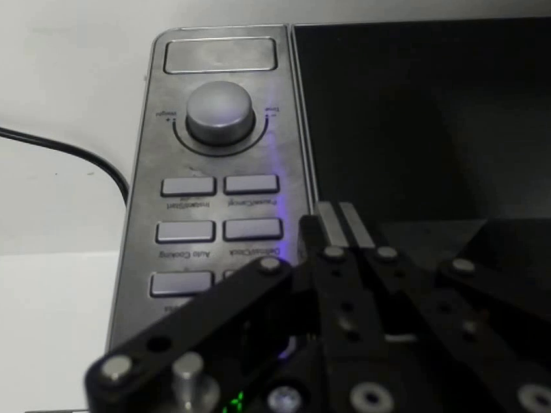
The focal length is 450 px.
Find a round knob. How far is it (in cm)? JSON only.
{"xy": [220, 114], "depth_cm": 20.1}
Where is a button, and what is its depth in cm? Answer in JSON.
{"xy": [243, 229], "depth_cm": 17.7}
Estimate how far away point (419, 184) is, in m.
0.192
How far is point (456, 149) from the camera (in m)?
0.202
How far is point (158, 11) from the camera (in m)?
0.262
